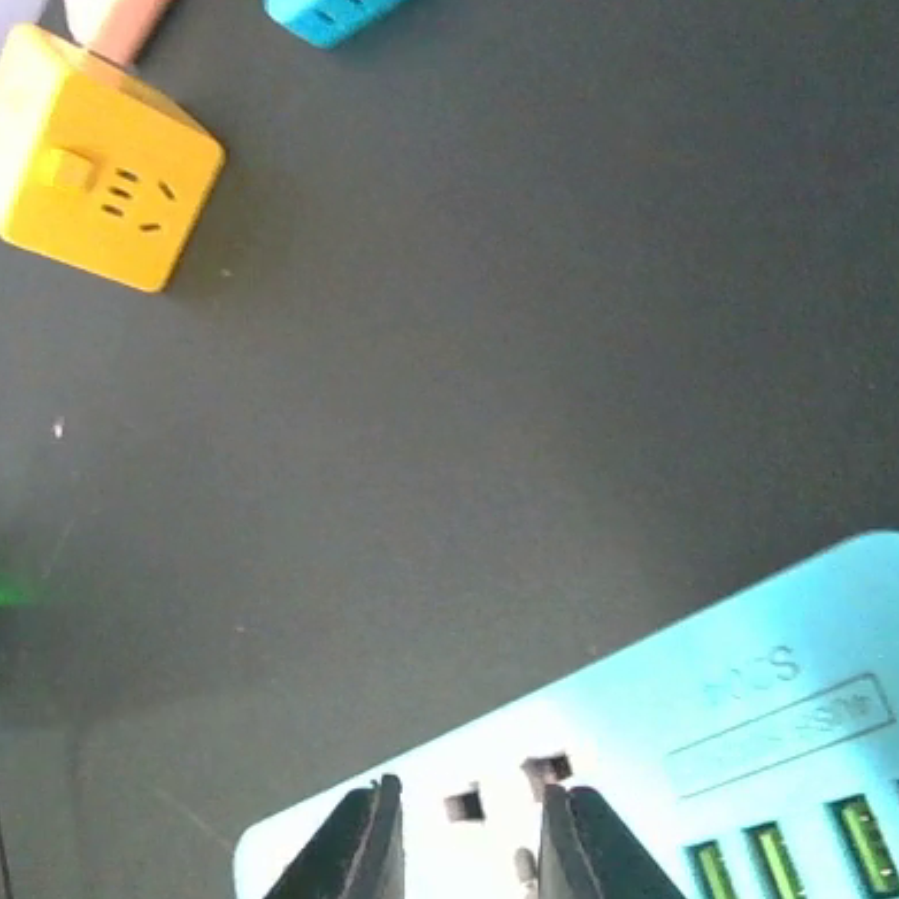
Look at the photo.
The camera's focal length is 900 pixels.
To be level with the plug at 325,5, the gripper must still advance 0.230 m.
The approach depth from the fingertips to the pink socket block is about 0.334 m.
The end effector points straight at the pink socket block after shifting 0.140 m left and 0.101 m up.
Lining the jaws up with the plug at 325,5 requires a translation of 0.043 m left and 0.093 m up.
